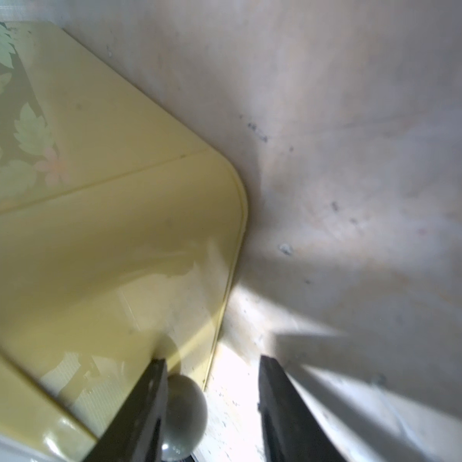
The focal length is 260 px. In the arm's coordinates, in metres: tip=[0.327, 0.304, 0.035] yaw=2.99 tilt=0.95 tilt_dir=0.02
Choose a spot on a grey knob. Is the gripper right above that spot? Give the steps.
Grey knob: pixel (186, 408)
Spot straight below the gripper: (253, 337)
Error right in the image ~ 0.000 m
Error up in the image ~ -0.013 m
Image right, in the arm's axes = (cos(yaw), sin(yaw)) = (cos(2.99), sin(2.99)) = (-0.989, 0.151)
Image up, in the arm's axes = (-sin(yaw), cos(yaw)) = (-0.151, -0.989)
Move = error right * image right + error up * image up = 0.000 * (-0.989, 0.151) + (-0.013) * (-0.151, -0.989) = (0.002, 0.013) m
Target = tip + move = (0.327, 0.304) + (0.002, 0.013) = (0.329, 0.317) m
Distance to move = sqrt(0.002**2 + 0.013**2) = 0.013 m
Lined up (within 0.02 m)? 0.013 < 0.02, so yes
